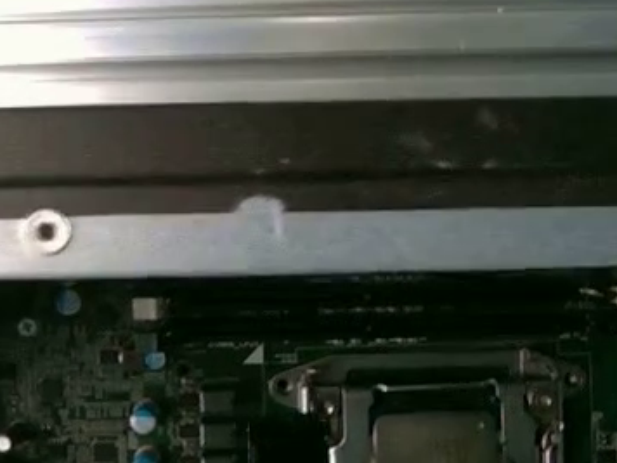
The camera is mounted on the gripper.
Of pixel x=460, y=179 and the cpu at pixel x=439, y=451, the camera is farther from the cpu at pixel x=439, y=451.
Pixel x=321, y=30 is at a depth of 248mm.
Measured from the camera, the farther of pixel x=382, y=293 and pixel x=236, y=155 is pixel x=382, y=293.
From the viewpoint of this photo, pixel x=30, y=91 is 236mm away.
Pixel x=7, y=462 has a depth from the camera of 214mm.
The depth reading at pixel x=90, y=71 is 238mm.
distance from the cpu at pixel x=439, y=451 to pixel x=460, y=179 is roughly 169mm
